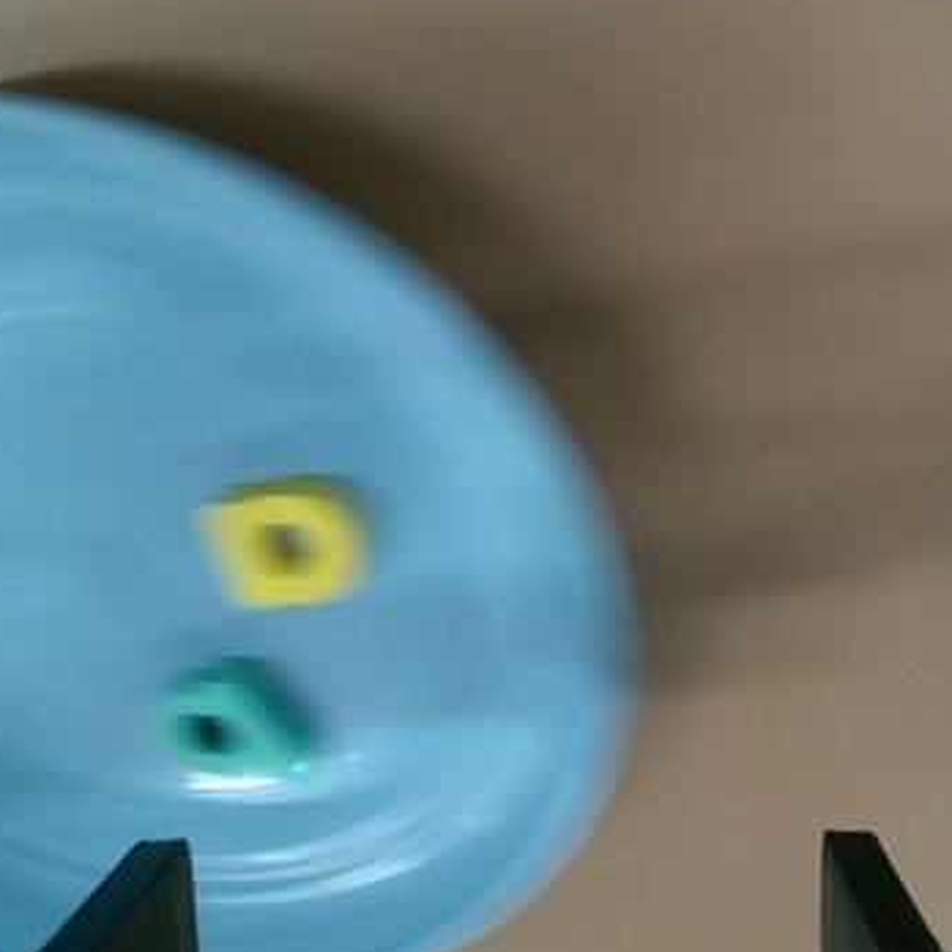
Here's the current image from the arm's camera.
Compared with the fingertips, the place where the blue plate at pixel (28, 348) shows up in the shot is higher.
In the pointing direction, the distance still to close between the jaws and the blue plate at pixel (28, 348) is 3 cm.
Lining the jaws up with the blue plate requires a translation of 9 cm left and 8 cm up.
